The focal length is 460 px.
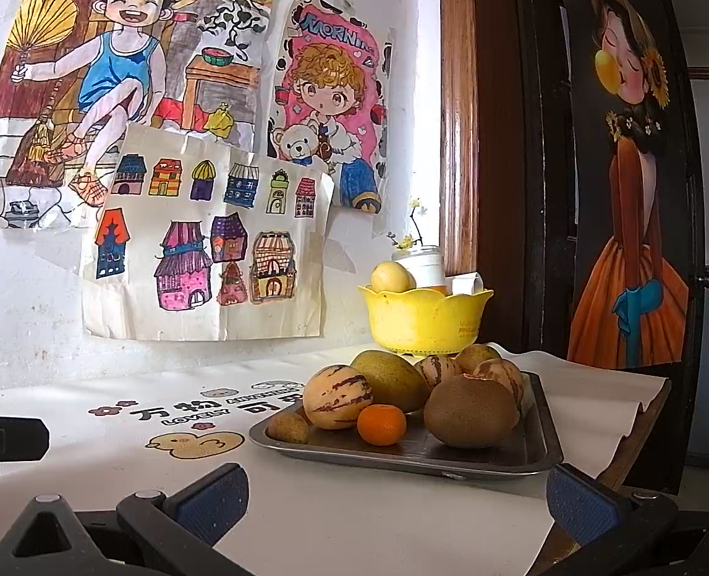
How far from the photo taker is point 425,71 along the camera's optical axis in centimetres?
93.9

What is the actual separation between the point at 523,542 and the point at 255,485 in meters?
0.136

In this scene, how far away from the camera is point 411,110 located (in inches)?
35.89

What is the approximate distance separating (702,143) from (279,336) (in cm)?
247.9

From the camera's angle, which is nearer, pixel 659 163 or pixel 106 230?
pixel 106 230

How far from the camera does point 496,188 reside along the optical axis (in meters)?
0.913

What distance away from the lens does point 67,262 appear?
43.1 centimetres

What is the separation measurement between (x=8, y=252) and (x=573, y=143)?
1227mm

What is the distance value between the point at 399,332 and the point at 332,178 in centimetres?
27.8

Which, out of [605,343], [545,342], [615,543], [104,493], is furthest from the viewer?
[605,343]

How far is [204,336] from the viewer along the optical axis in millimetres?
553

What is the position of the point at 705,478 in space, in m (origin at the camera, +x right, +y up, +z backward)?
(1.493, -0.761, -1.414)

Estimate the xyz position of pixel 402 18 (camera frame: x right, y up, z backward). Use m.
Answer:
(0.093, 0.629, -0.931)

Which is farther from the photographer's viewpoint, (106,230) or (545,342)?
(545,342)

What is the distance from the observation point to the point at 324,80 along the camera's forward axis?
0.736 meters

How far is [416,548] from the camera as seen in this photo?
0.511ft

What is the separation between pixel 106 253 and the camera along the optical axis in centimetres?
46.6

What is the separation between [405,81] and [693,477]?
6.120ft

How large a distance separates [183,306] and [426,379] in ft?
1.031

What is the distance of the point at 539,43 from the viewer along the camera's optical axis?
3.432 ft

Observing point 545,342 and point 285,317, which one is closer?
point 285,317

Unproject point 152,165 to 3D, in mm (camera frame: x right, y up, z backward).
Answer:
(-239, 150, -498)

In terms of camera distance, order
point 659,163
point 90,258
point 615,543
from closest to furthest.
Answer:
point 615,543
point 90,258
point 659,163
